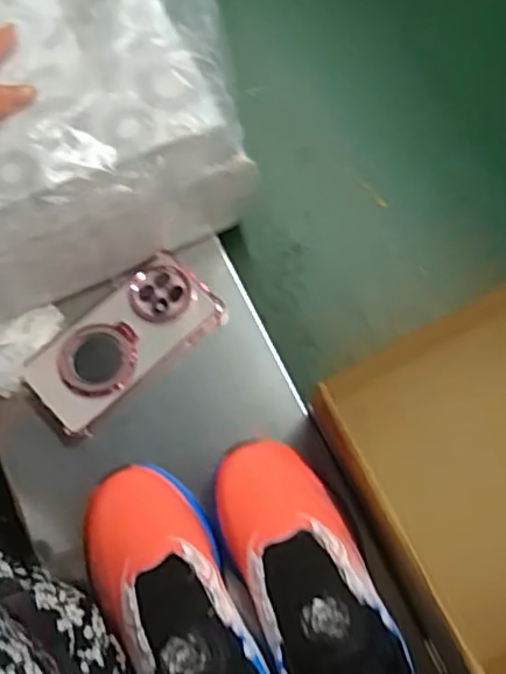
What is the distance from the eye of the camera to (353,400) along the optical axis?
569mm

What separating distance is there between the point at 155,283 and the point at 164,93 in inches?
6.00

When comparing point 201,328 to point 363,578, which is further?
point 201,328

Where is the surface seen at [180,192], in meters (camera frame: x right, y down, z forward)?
(-0.056, -0.112, 0.521)

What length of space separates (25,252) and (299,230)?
25.6 cm

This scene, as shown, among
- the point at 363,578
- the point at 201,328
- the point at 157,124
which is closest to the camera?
the point at 363,578

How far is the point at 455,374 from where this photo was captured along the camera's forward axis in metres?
0.581

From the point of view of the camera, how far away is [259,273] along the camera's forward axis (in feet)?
1.994

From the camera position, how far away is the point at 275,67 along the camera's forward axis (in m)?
0.932

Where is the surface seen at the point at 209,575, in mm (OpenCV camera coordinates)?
(-28, 154, 440)

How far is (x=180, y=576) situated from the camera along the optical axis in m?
0.443

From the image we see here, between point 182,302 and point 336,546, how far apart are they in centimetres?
23.5

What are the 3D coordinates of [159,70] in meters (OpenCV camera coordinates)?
(-0.070, -0.202, 0.508)

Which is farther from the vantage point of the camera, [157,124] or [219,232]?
[219,232]

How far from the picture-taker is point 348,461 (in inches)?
18.94

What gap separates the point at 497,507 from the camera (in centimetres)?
55.5

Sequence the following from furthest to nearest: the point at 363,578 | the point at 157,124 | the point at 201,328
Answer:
1. the point at 201,328
2. the point at 157,124
3. the point at 363,578

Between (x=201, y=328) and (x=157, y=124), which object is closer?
(x=157, y=124)

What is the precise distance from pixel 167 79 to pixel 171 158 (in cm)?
6.4

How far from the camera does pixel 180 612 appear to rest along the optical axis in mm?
428

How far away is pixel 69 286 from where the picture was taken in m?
0.564

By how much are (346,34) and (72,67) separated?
1.737 feet

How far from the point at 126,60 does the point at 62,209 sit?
126mm
